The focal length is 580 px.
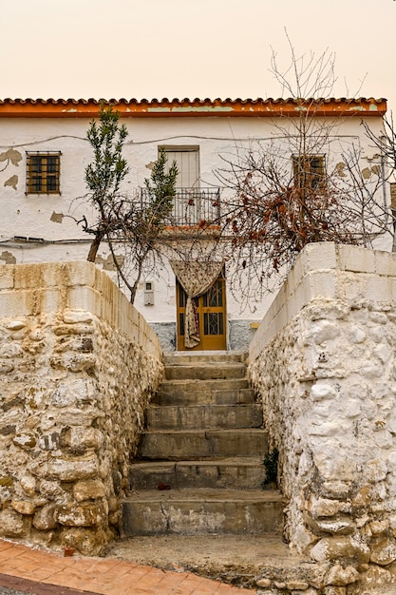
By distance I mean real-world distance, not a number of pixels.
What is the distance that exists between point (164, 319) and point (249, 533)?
7.99m

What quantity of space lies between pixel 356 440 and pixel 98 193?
19.9 ft

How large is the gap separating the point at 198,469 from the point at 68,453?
1605mm

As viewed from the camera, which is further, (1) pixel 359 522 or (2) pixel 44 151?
(2) pixel 44 151

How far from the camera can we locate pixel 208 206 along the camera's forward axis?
12391 mm

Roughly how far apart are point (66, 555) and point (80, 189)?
32.3ft

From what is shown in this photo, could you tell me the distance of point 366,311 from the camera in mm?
4105

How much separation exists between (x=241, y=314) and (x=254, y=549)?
841 centimetres

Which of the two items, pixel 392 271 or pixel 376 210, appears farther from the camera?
pixel 376 210

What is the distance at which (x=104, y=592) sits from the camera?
3.36m

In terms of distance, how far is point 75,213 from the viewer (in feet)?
41.1

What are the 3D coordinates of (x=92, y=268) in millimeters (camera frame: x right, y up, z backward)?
(-792, 218, -4352)

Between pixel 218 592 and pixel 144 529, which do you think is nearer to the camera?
pixel 218 592

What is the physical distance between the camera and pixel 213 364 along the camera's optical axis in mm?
8469

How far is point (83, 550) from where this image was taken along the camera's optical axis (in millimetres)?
3895

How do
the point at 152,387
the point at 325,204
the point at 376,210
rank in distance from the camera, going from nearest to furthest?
1. the point at 325,204
2. the point at 152,387
3. the point at 376,210

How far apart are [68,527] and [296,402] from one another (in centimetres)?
182

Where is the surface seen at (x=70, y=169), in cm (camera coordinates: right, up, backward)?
(-280, 281, -1272)

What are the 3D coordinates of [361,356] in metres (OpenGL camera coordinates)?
(1.13, -0.41, -4.02)

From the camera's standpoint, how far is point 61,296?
4273mm

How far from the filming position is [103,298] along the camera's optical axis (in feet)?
15.3

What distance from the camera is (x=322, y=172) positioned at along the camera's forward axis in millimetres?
6133

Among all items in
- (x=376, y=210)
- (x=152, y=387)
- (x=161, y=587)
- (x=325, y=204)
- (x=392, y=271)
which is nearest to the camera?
(x=161, y=587)
